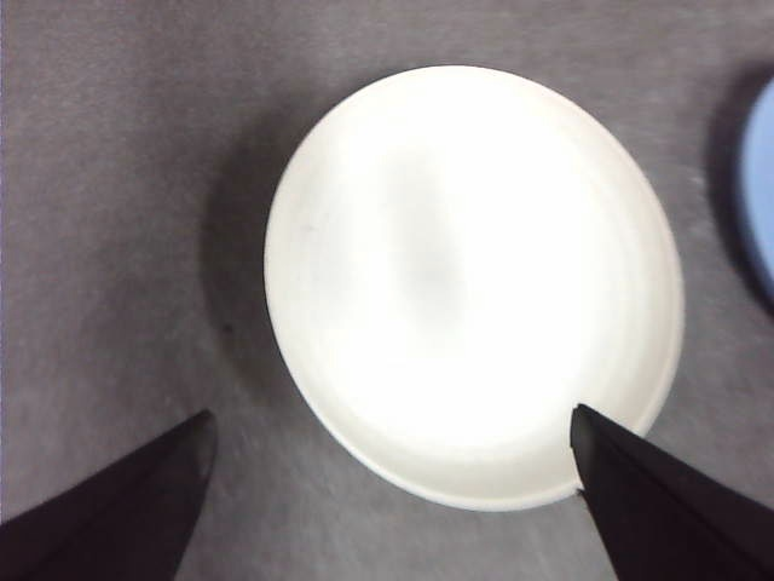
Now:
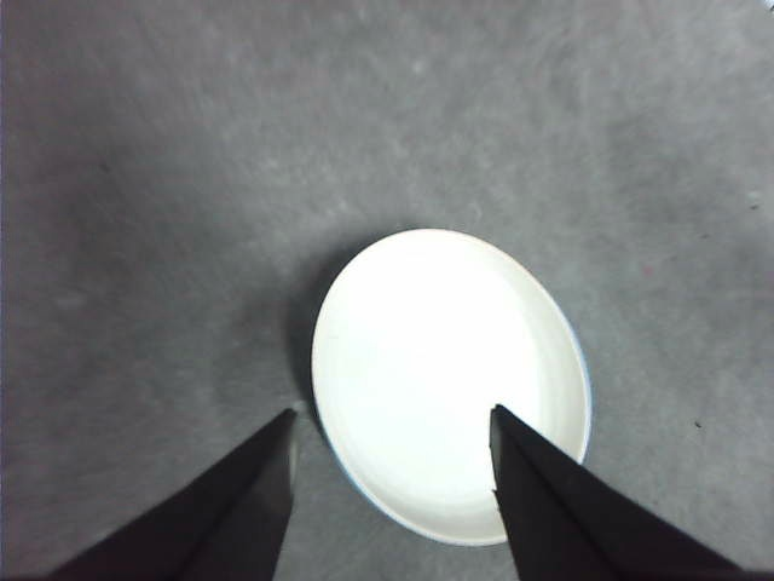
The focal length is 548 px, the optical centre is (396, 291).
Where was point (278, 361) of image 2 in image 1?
[693, 133]
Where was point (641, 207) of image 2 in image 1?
out of view
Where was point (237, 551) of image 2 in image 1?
on the gripper
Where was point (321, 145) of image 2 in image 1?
out of view
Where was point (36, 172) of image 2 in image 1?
out of view
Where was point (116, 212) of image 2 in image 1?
out of view
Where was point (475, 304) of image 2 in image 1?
out of view
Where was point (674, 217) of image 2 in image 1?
out of view
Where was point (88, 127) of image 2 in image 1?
out of view
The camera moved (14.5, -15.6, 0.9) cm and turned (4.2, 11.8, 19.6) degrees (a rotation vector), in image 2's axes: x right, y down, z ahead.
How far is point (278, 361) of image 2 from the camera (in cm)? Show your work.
In image 1: (693, 133)
Lens distortion: small
Corrected for the turn = (693, 133) rotated by (-4.2, -11.8, -19.6) degrees = (502, 121)
Disparity in y = 121 − 361 = -240 px
Pixels from centre = 121 − 291 = -170 px
Depth = (focal length × move down − pixels from centre × move ahead) ÷ disparity = (548 × (-15.6) − (-170) × 0.9) ÷ (-240) = (-8548.8 − (-153)) ÷ (-240) = -8395.8 ÷ (-240) = 35.0 cm
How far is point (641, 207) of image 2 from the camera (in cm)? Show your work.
In image 1: out of view, so can't triangulate
Depth by eye ≈ 51.4 cm
